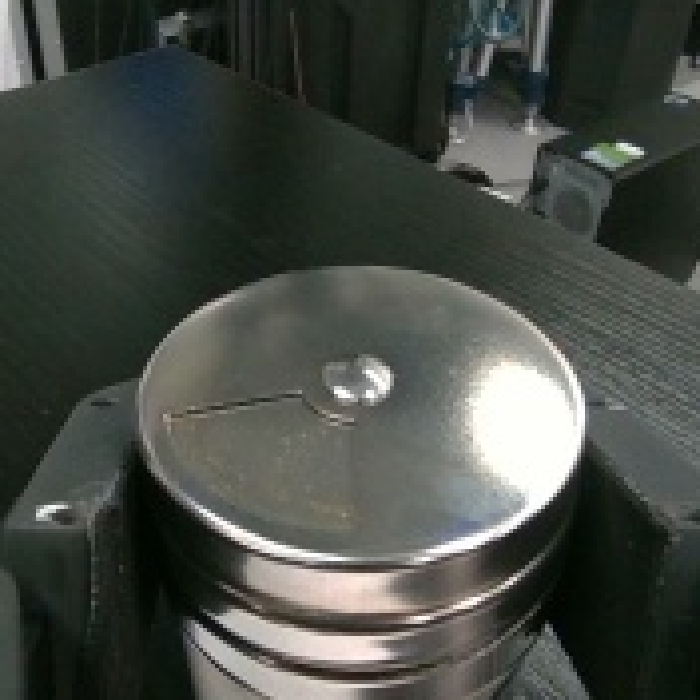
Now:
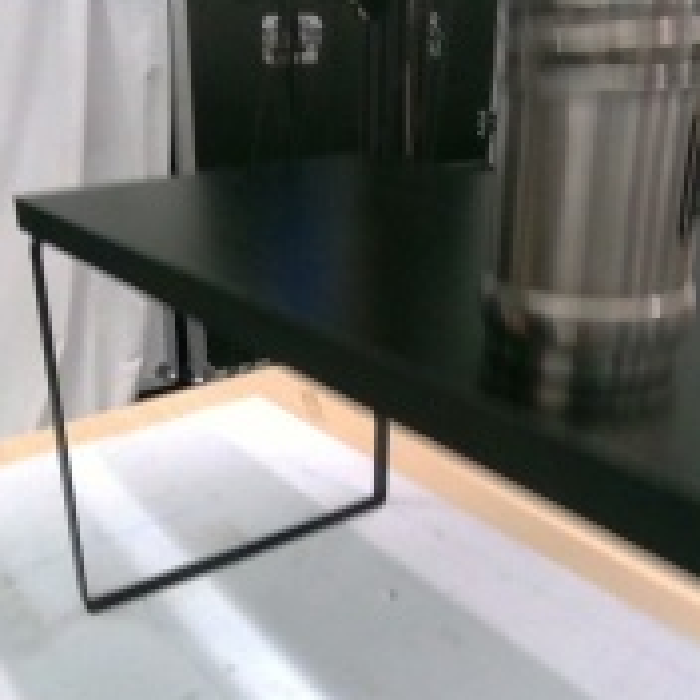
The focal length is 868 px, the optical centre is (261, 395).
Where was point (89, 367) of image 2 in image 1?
out of view
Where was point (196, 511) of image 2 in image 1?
hidden
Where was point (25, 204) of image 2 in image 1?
out of view
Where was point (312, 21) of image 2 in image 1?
out of view
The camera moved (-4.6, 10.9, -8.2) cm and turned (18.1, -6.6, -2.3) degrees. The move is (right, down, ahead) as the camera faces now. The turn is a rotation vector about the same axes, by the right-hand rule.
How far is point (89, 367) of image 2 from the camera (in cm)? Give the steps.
In image 1: out of view, so can't triangulate
Depth ≈ 196.7 cm
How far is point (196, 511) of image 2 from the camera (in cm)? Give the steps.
In image 1: hidden, so can't triangulate
Depth ≈ 55.4 cm
